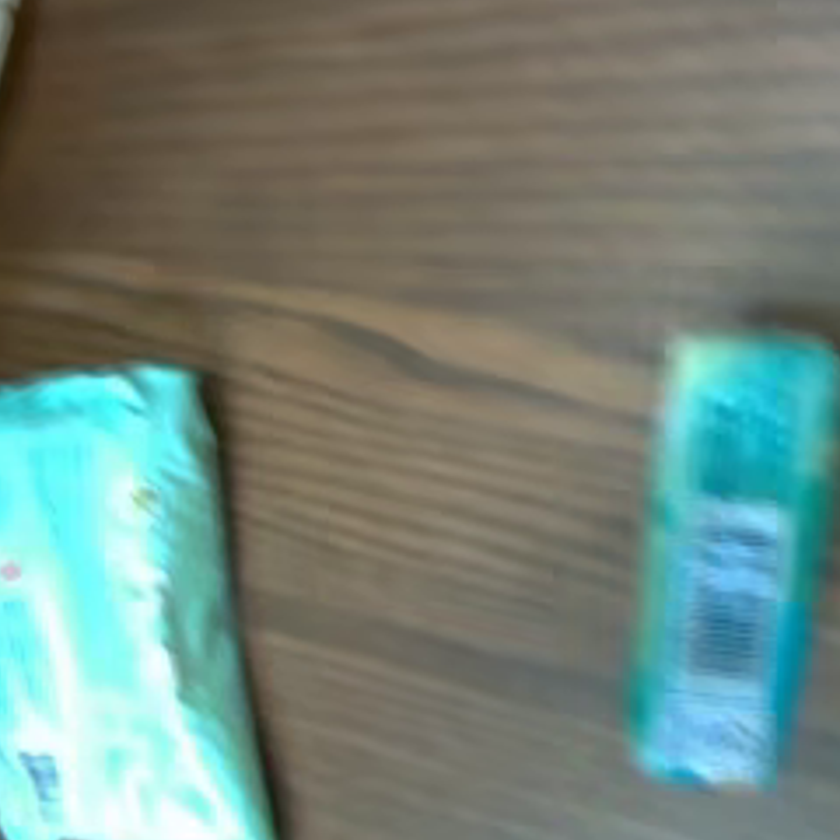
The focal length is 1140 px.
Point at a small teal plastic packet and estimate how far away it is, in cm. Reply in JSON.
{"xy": [757, 383], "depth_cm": 17.7}
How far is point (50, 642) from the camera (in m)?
0.266
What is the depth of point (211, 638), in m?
0.266
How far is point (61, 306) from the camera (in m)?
0.278
